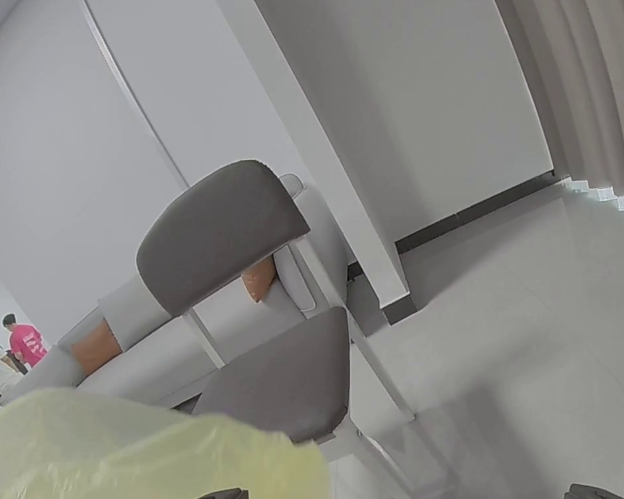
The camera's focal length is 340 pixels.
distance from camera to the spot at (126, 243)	2.29 metres
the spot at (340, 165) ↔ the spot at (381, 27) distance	1.03 metres
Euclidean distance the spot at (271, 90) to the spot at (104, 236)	1.72 metres
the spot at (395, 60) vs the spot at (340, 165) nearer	The spot at (340, 165)
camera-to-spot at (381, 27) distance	1.71 metres
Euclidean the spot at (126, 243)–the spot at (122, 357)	0.74 metres
